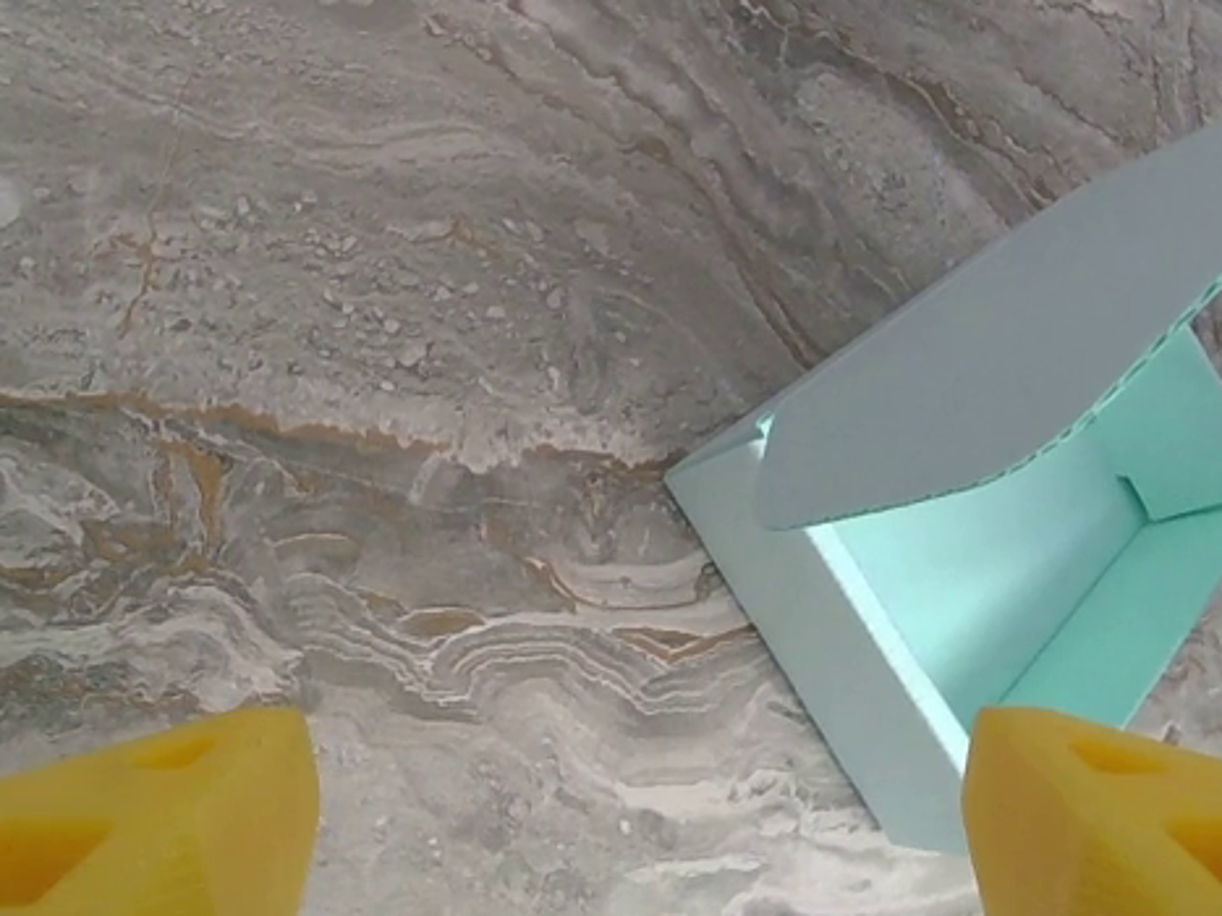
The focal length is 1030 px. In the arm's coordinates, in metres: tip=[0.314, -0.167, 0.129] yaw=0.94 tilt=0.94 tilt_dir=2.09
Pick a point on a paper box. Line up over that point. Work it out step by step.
Paper box: pixel (1006, 561)
Going straight down, the gripper lands at: (333, 777)
Gap right in the image ≈ 0.179 m
Gap up in the image ≈ 0.058 m
Image right, in the arm's axes = (cos(yaw), sin(yaw)) = (cos(0.94), sin(0.94)) = (0.590, 0.808)
Image up, in the arm's axes = (-sin(yaw), cos(yaw)) = (-0.808, 0.590)
Move = gap right × image right + gap up × image up = 0.179 × (0.590, 0.808) + 0.058 × (-0.808, 0.590) = (0.059, 0.179) m
Target = tip + move = (0.314, -0.167) + (0.059, 0.179) = (0.373, 0.012) m
Length of the move = √(0.059² + 0.179²) = 0.188 m
Already lined up (within 0.02 m)? 0.188 ≥ 0.02, so no
